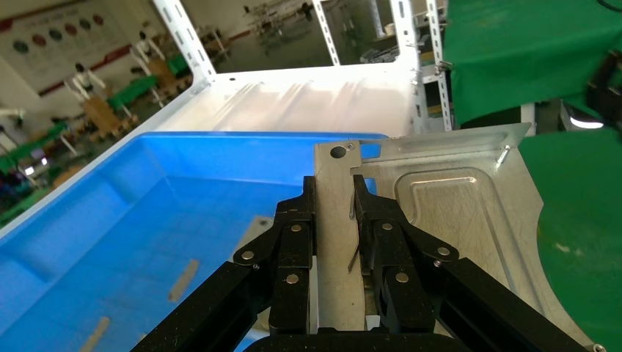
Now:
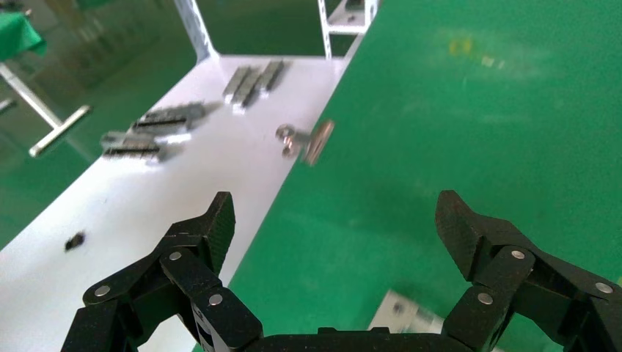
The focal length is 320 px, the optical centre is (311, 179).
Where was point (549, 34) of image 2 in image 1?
out of view
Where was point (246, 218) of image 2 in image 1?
out of view
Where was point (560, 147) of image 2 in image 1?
out of view
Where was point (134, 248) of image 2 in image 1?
out of view
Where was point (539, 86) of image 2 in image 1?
out of view
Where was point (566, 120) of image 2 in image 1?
out of view
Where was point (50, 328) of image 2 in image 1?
out of view
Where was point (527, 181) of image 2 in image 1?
out of view
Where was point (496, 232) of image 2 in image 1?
on the gripper
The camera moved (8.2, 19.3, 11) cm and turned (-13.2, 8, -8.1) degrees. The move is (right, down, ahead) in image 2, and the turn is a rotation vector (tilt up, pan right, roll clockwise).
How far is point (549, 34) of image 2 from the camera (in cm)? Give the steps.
Match in image 1: out of view, so can't triangulate
Estimated depth ≈ 43.5 cm
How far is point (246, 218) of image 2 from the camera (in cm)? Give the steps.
Match in image 1: out of view, so can't triangulate
Estimated depth ≈ 42.9 cm
